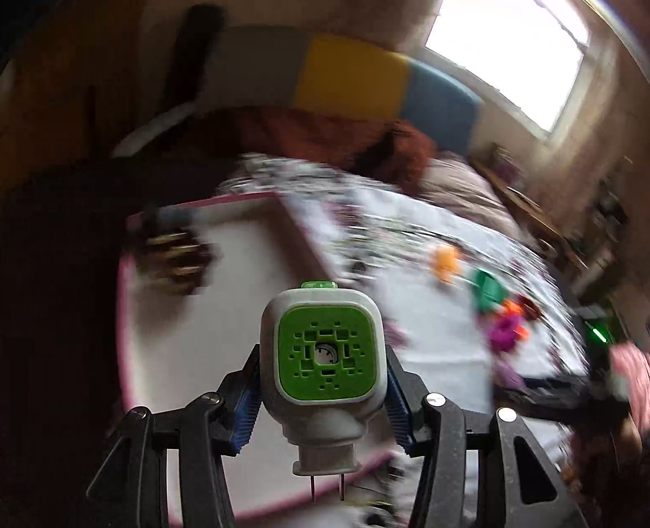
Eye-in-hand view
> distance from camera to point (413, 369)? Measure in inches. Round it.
9in
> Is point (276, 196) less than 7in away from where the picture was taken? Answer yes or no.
no
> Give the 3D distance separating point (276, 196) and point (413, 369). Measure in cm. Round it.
25cm
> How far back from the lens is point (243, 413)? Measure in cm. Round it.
7cm
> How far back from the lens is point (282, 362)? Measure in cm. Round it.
9cm
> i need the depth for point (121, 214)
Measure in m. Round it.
0.26m
